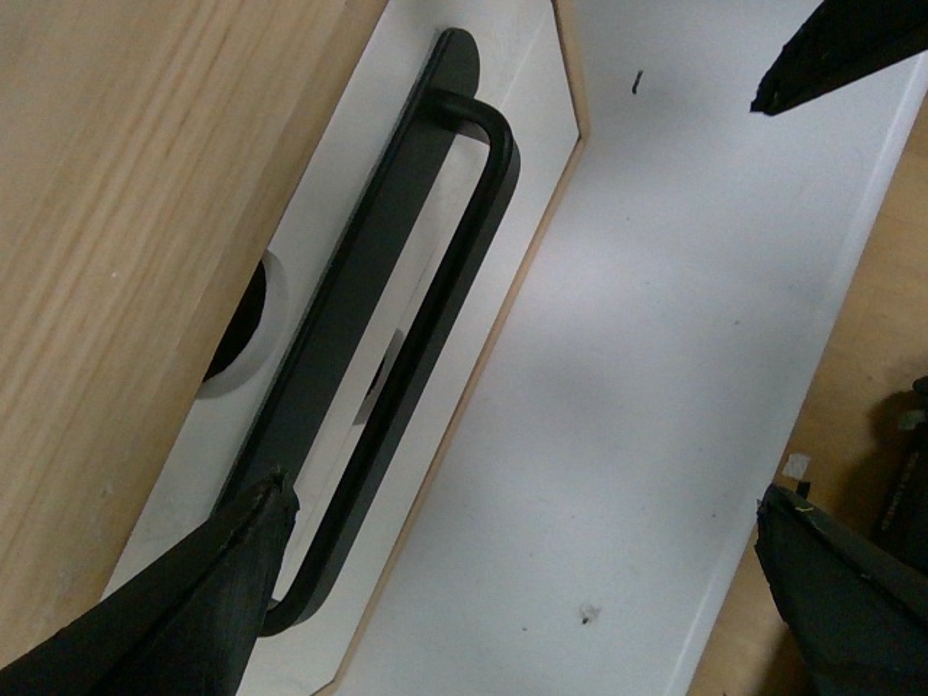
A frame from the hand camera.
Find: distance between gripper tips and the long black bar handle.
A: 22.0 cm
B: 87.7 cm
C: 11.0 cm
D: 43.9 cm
C
